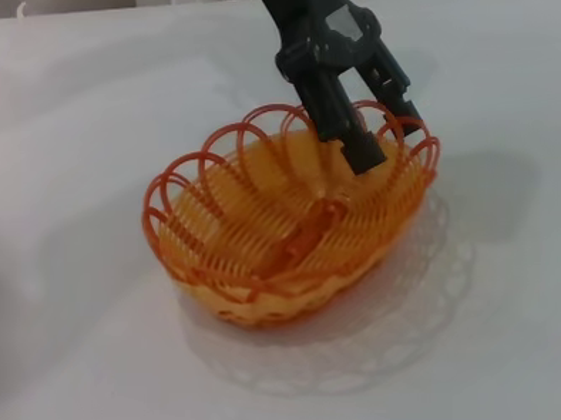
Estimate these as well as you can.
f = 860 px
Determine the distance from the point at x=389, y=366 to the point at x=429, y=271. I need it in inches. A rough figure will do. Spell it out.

Three inches.

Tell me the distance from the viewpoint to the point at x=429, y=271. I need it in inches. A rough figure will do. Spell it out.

Seventeen inches.

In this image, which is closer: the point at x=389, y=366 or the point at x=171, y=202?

The point at x=389, y=366.

